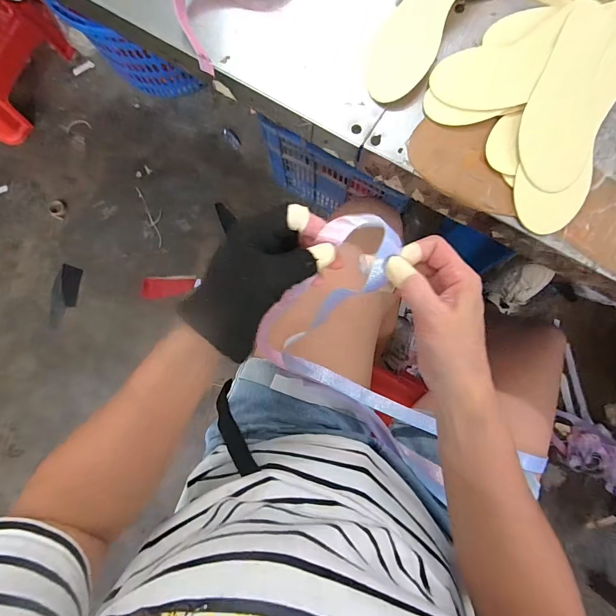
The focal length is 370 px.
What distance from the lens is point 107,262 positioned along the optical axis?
1.080 m

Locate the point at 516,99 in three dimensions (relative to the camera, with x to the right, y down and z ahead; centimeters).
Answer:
(20.3, -20.3, 34.7)

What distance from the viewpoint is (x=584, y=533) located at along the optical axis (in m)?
0.955

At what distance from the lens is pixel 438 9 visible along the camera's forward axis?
1.161 ft

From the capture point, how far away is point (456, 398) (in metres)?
0.270

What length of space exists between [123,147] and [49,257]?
0.401m

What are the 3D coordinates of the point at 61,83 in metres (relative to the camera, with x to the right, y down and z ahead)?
(-0.790, -0.721, 1.160)

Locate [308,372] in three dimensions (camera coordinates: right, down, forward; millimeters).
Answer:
(1, 73, 419)

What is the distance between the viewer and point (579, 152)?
1.110 ft

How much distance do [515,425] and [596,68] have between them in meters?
0.401

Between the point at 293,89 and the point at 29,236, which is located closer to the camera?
the point at 293,89

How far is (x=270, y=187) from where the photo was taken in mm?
1142

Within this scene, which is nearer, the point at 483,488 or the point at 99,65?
the point at 483,488

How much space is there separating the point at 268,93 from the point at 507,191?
10.25 inches

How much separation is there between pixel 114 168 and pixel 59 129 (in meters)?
0.234

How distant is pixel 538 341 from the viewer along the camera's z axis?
0.520 metres

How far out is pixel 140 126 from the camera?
1.107 m

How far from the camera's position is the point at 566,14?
352 millimetres

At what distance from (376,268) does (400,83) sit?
0.694 feet

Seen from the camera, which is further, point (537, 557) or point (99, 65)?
point (99, 65)

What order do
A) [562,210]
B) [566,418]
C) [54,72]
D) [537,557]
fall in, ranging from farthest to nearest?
[54,72], [566,418], [562,210], [537,557]

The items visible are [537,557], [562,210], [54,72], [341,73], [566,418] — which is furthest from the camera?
[54,72]

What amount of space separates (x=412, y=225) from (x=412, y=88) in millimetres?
743
